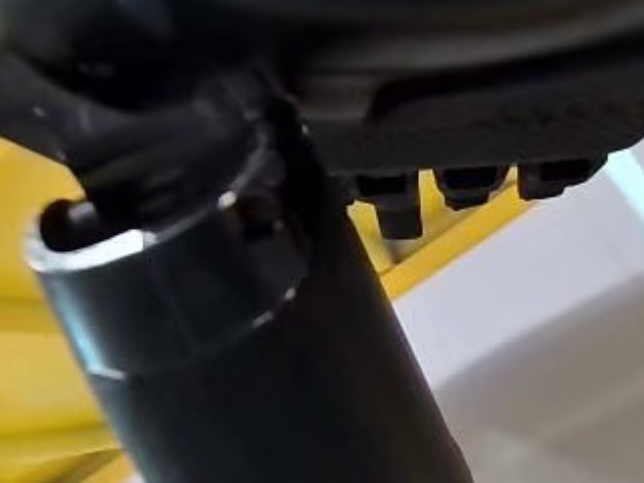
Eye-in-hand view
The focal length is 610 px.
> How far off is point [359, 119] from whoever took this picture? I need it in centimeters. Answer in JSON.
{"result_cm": 6.1}
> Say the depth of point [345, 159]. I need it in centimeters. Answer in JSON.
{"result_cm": 7.0}
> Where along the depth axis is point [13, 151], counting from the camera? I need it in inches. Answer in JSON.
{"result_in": 10.2}
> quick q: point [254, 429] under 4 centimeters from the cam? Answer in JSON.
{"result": false}
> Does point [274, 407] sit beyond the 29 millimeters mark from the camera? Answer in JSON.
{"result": true}
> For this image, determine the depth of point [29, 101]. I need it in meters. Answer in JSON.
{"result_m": 0.061}
